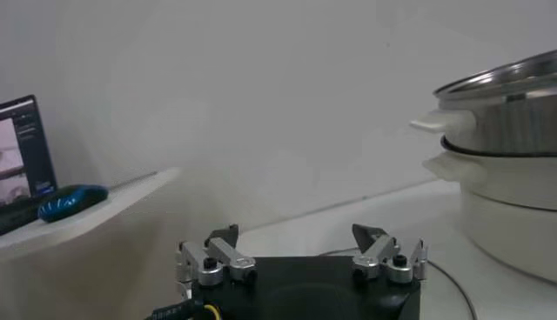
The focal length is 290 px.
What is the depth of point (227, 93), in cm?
65.5
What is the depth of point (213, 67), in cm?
64.5
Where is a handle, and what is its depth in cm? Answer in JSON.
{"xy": [455, 121], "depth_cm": 31.3}
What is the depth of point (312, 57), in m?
0.628
